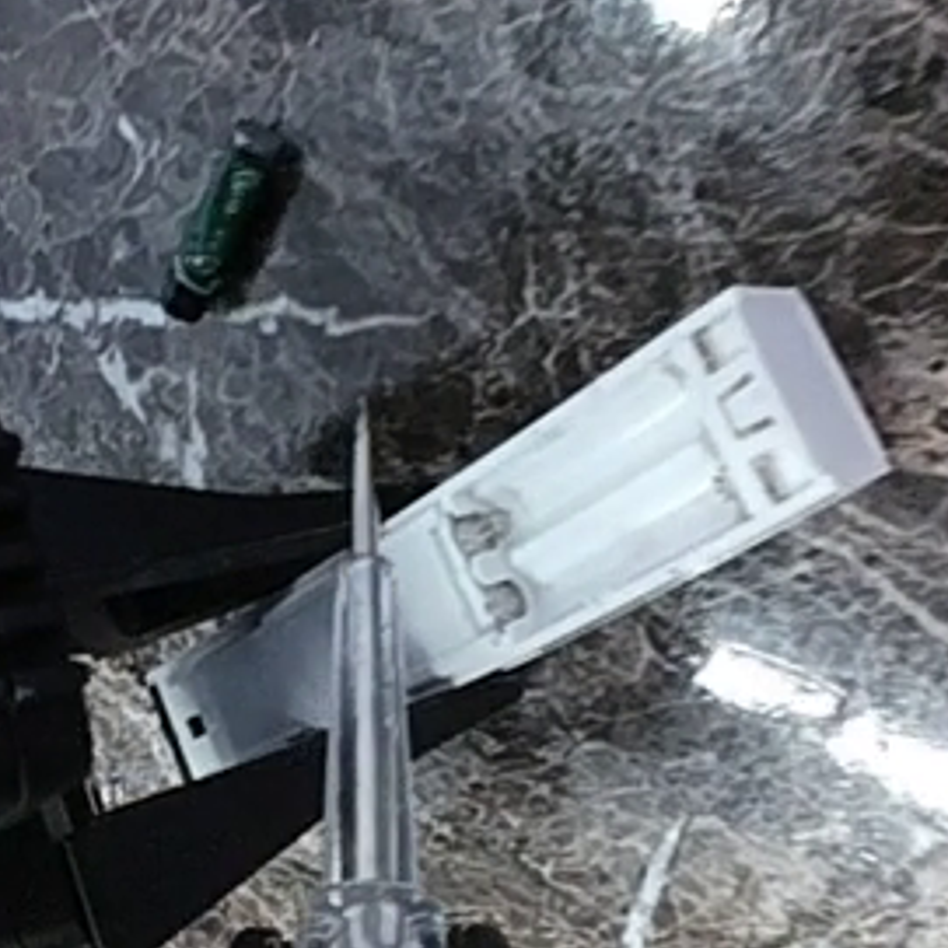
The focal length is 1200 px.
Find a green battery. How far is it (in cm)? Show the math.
Location: (253, 183)
Endpoints: (196, 207), (271, 244)
Span in the image = √((271 − 196)² + (244 − 207)²) = 84 px
Real span ≈ 1.6 cm
Distance = focal length × real span / span in the image = 1200 × 1.6 / 84 = 22.9 cm
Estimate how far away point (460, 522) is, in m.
0.179
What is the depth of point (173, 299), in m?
0.241
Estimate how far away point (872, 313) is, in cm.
15.5
